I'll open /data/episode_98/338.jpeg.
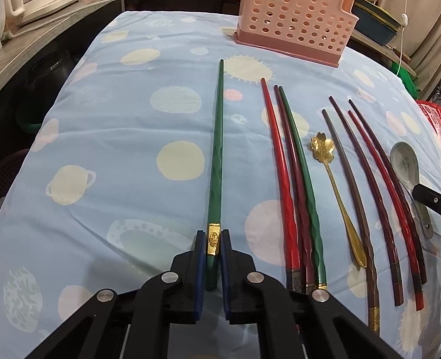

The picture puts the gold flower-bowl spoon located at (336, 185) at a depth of 6.2 in.
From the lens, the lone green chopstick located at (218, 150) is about 6.2 in away.
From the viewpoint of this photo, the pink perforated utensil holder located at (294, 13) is 8.5 in away.
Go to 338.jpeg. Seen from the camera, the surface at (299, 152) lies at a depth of 6.6 in.
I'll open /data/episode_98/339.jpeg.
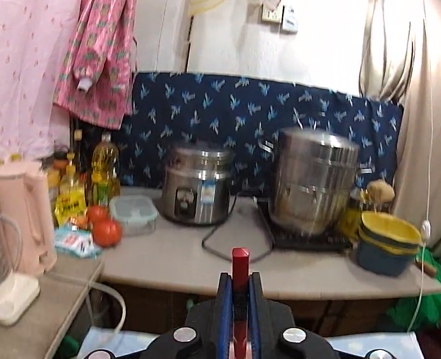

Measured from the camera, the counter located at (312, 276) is 28.2 in away.
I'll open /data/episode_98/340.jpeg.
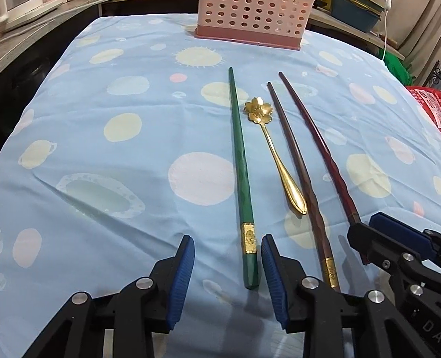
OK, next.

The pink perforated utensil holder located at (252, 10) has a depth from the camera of 10.7 in.
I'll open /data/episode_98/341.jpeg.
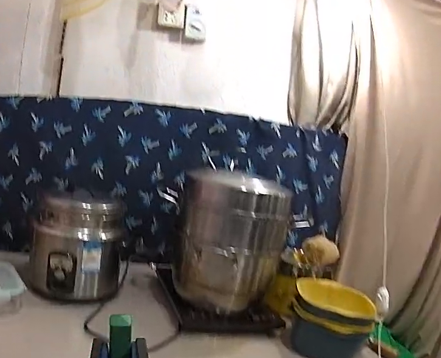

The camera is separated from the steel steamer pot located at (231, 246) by 32.3 in.
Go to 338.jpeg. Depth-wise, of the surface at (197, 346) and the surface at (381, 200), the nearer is the surface at (197, 346).
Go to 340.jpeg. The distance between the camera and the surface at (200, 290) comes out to 4.4 in.
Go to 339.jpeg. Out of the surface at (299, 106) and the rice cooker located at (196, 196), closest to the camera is the rice cooker located at (196, 196).
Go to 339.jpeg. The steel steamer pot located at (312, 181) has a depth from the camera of 31.0 in.
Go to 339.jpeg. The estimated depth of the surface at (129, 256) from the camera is 28.3 in.
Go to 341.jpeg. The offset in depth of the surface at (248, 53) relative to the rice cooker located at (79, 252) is 19.7 in.
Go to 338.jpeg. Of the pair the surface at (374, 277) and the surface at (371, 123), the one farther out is the surface at (371, 123).
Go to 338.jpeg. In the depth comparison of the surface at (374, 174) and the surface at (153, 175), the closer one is the surface at (153, 175).
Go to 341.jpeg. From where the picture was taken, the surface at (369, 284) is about 47.9 in away.
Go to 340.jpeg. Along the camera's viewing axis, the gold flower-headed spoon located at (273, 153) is 7.0 in out.
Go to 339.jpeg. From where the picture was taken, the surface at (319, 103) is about 42.6 in away.
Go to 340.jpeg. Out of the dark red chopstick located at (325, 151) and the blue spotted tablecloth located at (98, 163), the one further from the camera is the dark red chopstick.
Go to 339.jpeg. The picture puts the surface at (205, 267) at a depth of 28.1 in.
